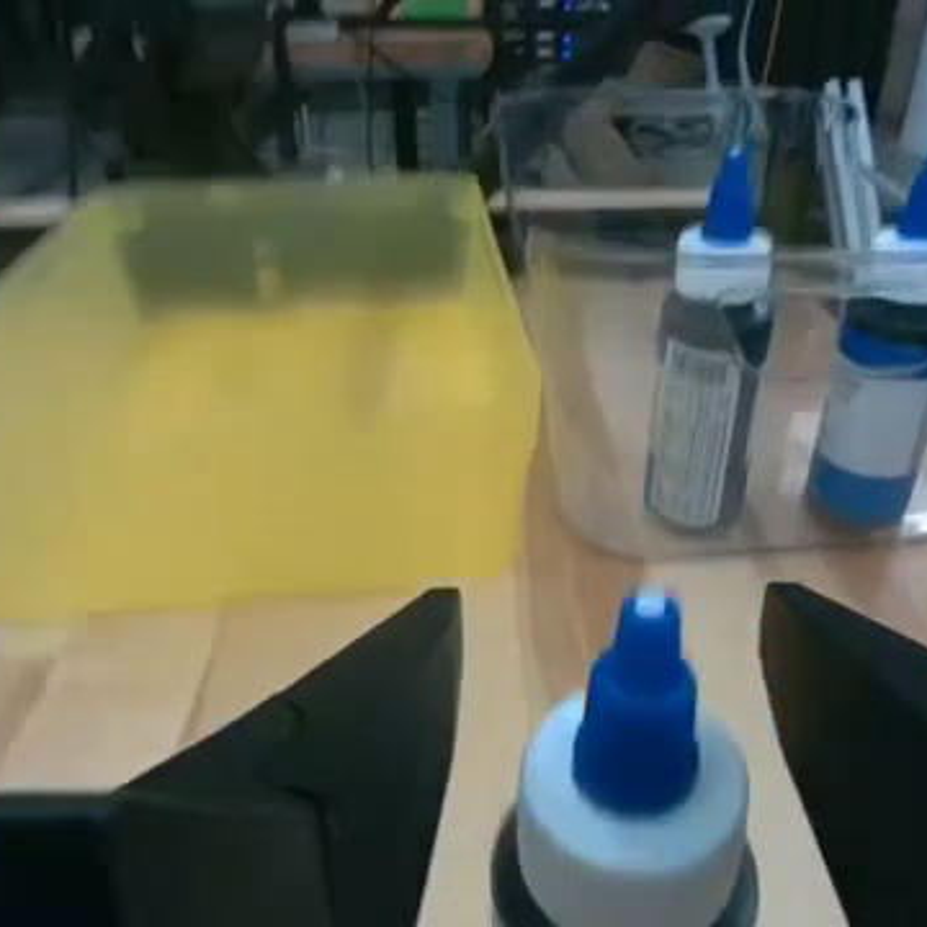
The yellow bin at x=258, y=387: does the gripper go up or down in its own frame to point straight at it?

Down.

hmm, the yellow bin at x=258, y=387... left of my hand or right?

Left.

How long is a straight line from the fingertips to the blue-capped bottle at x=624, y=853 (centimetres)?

Roughly 3.1 centimetres.

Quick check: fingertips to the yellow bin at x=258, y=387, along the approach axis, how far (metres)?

Roughly 0.275 metres.

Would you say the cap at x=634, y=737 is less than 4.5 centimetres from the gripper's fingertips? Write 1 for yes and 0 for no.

1

